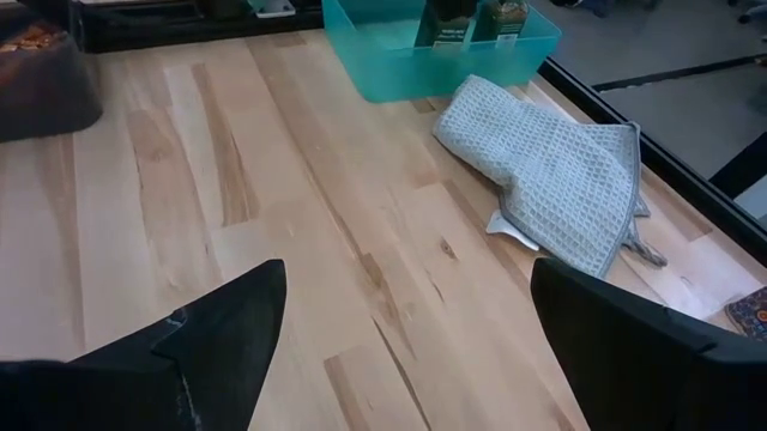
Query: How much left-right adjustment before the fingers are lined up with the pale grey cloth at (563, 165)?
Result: 16 cm to the right
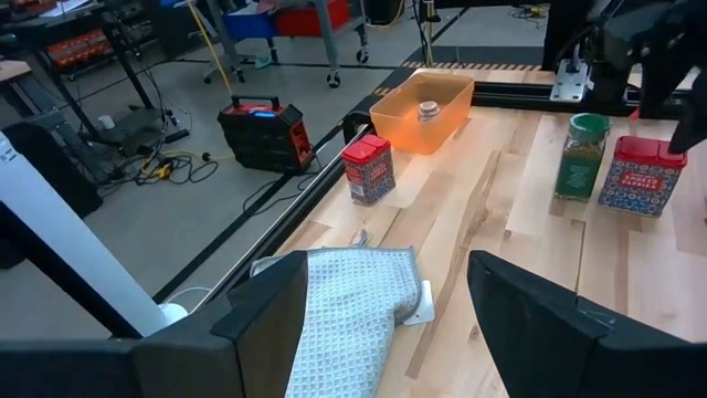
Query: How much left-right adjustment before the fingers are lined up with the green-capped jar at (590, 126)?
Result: 26 cm to the right
